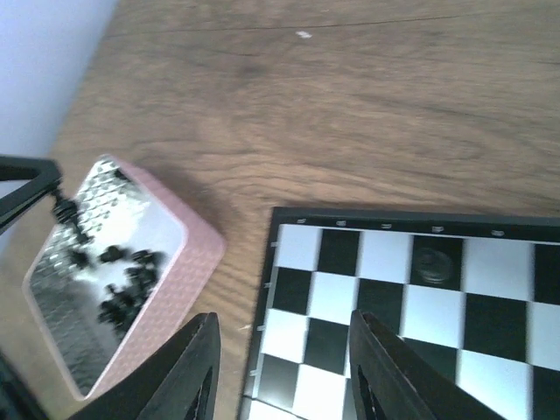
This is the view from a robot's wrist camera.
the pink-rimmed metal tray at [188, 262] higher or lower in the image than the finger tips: Higher
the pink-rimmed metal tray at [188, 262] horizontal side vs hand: Left
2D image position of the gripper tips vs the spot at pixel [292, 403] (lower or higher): Higher
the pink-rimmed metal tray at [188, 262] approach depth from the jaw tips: 0.16 m
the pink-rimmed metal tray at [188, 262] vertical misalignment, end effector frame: Down 0.09 m
